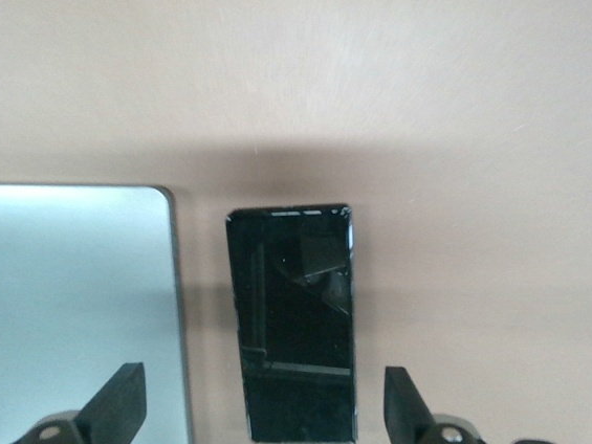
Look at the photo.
<question>Okay, pixel (x=543, y=59) versus pixel (x=456, y=416): which one's closer to the camera?</question>
<answer>pixel (x=543, y=59)</answer>
<question>Depth of pixel (x=124, y=346) from the viewer? (in mm)</question>
<answer>255</answer>
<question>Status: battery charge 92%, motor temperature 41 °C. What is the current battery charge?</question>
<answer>The battery charge is 92%.</answer>
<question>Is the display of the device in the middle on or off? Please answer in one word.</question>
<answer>Off</answer>
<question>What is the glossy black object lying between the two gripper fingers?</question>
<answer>A black smartphone</answer>
<question>What distance separates pixel (x=112, y=27) from the camera? (in mm)</question>
<answer>218</answer>
<question>What's the z-distance of the phone located at (x=293, y=334) from the camera? (in mm)</question>
<answer>236</answer>
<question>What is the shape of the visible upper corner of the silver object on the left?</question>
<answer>The visible upper corner is rounded.</answer>
